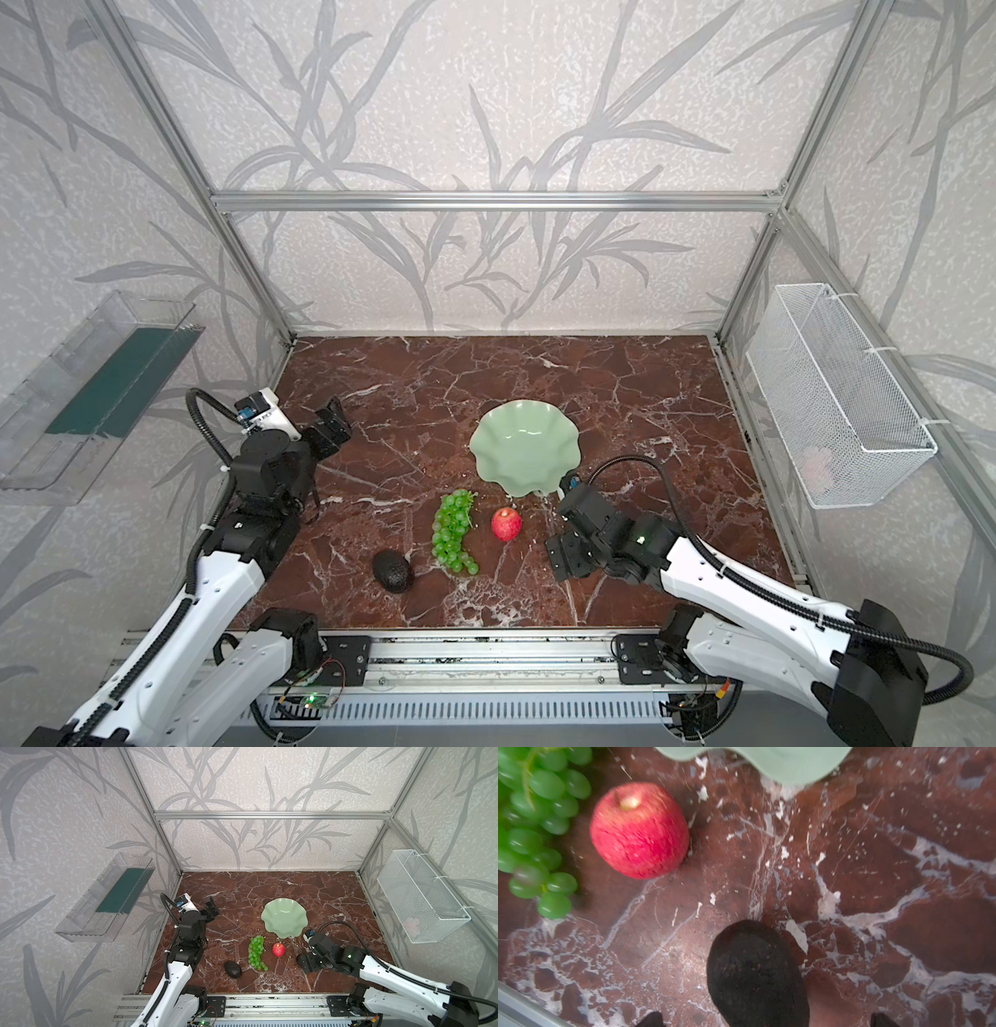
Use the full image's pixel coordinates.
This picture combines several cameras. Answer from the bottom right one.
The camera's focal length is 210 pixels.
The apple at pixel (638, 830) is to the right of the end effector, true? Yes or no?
no
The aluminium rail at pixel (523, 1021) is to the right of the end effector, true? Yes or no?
no
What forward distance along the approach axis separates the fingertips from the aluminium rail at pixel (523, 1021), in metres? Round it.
0.06 metres
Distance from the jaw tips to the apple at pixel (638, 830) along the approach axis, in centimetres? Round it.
7 centimetres
